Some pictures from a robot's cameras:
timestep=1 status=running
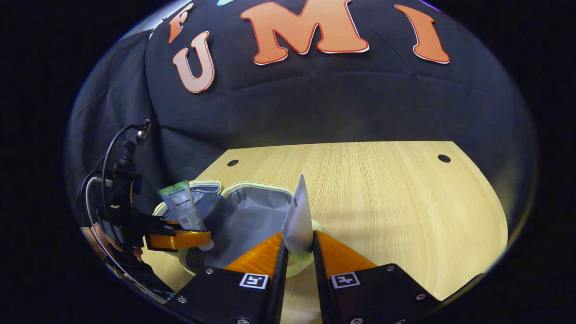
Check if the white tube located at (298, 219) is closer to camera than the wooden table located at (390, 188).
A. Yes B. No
A. Yes
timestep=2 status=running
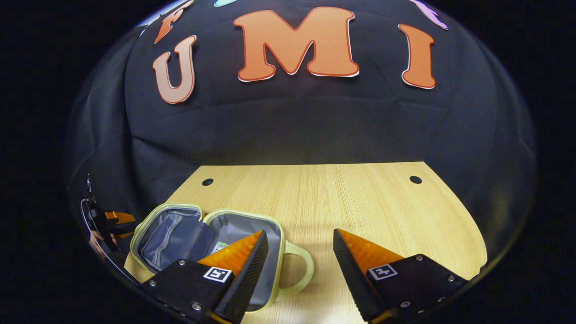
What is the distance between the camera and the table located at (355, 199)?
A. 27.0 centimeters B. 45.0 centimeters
B. 45.0 centimeters
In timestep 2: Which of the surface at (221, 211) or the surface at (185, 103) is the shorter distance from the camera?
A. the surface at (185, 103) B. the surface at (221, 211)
B. the surface at (221, 211)
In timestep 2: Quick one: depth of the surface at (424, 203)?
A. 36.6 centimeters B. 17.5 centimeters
A. 36.6 centimeters
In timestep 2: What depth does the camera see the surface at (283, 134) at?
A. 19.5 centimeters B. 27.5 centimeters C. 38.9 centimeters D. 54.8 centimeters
D. 54.8 centimeters
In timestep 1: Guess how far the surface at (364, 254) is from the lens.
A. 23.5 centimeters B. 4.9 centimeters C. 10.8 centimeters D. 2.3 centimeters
A. 23.5 centimeters
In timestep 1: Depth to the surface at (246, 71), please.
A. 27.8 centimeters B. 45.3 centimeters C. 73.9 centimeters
B. 45.3 centimeters
